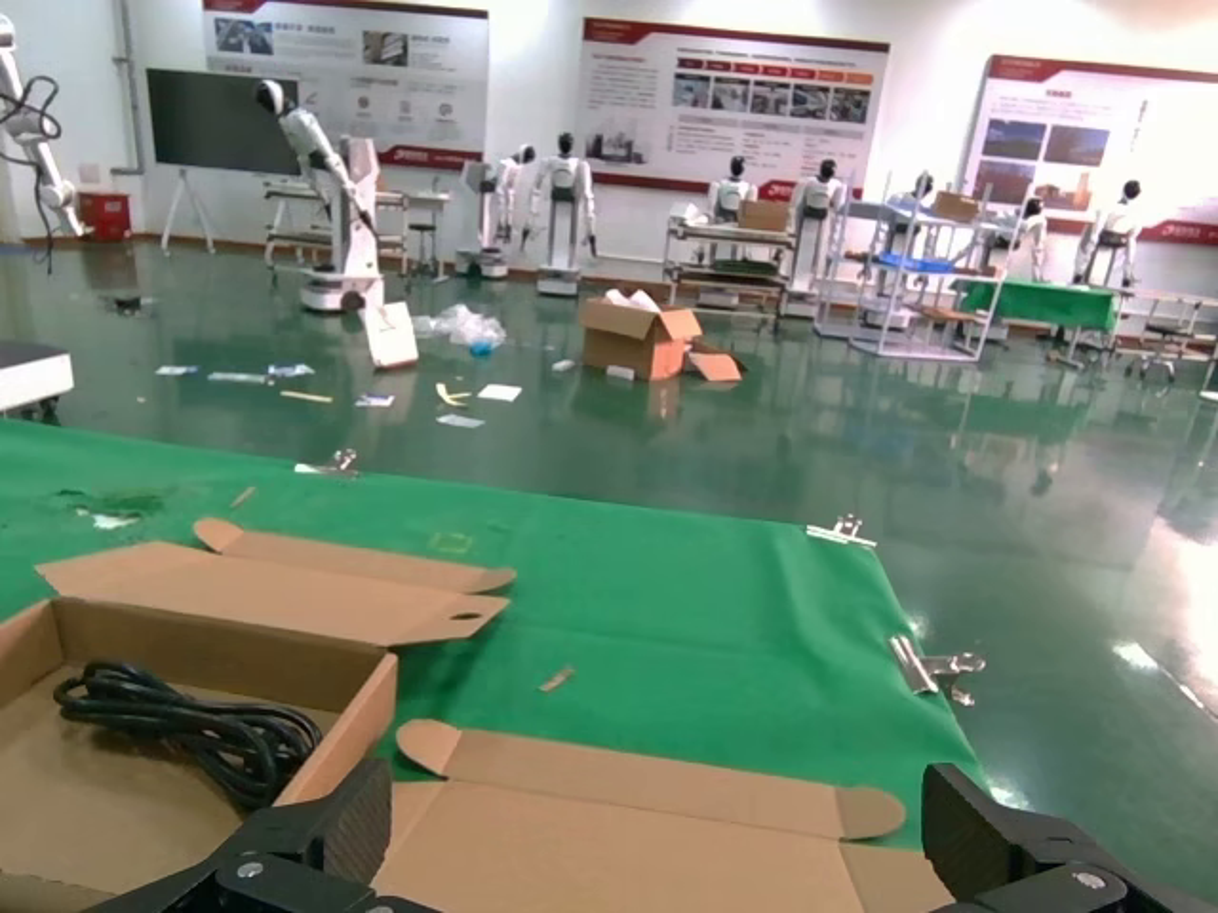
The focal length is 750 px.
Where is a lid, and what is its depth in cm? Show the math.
Location: (630, 771)
Opposite edges: (422, 750), (902, 821)
Apparent size = sqrt((902 - 422)**2 + (821 - 750)**2) = 485 px
True size ~ 28.4 cm
Depth = focal length * true size / apparent size = 750 * 28.4 / 485 = 43.9 cm
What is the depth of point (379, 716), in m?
0.45
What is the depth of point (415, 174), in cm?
652.7
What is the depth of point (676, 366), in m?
4.60
